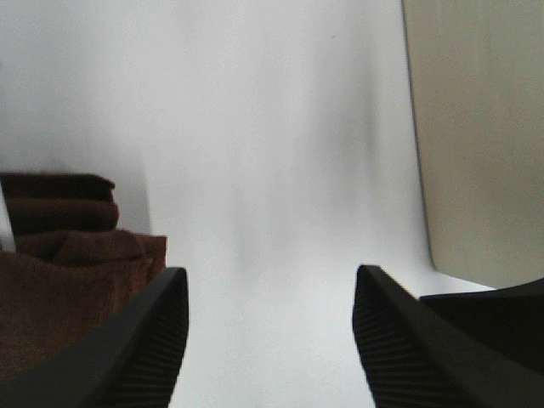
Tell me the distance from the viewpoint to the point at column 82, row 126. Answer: I'd estimate 22.5 centimetres.
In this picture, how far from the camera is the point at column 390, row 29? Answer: 39.4 centimetres, roughly.
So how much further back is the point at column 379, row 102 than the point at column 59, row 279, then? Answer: Close to 22.0 centimetres.
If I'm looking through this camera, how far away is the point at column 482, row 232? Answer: Estimated at 38.8 centimetres.
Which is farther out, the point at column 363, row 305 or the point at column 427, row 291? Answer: That would be the point at column 427, row 291.
